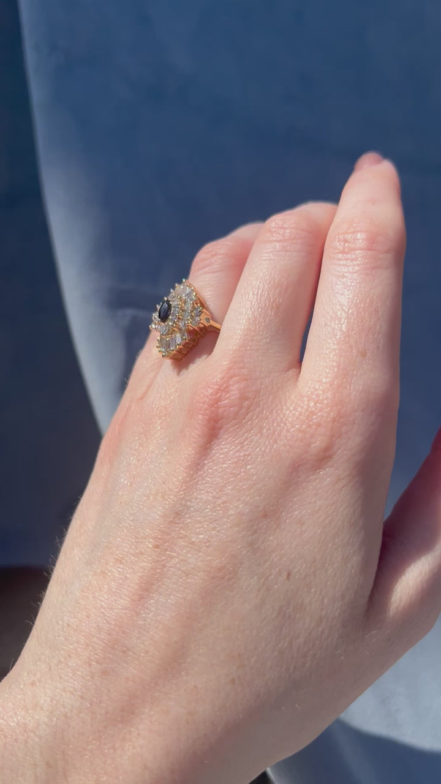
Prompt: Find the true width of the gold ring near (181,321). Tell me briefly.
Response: 1.7 centimeters, roughly.

